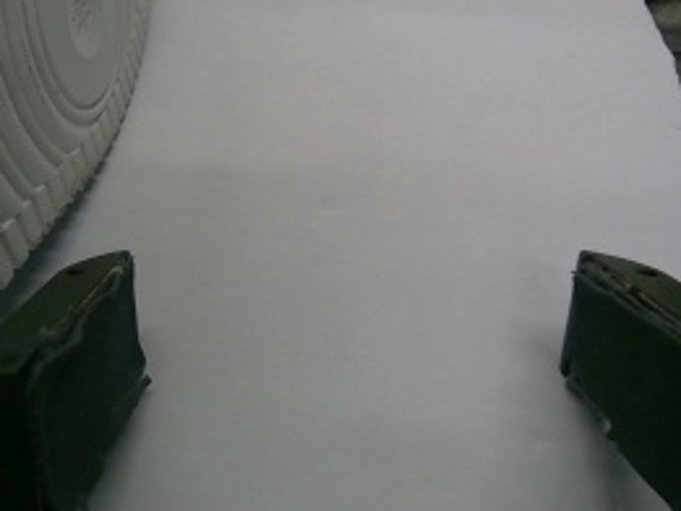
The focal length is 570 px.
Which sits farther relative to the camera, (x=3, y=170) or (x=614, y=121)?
(x=614, y=121)

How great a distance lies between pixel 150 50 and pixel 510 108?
97 mm

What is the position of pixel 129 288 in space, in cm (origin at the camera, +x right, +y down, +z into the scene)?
(-3.2, 0.5, 8.4)

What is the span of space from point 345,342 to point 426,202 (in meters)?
0.039

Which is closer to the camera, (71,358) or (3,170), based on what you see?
(71,358)

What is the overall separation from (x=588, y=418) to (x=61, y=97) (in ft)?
0.378

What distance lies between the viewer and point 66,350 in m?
0.064

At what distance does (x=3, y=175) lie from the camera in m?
0.091

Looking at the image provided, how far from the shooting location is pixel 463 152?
13.7 cm

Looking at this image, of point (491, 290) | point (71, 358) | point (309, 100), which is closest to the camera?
point (71, 358)

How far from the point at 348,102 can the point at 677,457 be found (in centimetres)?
10.5

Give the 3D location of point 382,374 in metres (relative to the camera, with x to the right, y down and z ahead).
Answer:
(0.008, 0.022, 0.105)

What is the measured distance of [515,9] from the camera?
17.0cm

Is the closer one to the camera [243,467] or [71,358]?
[71,358]

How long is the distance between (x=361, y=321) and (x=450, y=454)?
0.094ft

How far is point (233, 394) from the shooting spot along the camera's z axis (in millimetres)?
101

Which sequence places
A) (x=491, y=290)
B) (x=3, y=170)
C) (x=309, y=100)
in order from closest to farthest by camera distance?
(x=3, y=170) → (x=491, y=290) → (x=309, y=100)

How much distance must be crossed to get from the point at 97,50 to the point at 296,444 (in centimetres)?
9.4

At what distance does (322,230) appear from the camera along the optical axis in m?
0.122

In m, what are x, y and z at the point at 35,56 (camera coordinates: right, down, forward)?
(-0.054, -0.036, 0.097)

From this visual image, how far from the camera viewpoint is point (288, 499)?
9.2 centimetres

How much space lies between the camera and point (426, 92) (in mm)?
148

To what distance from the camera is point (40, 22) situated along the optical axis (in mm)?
97
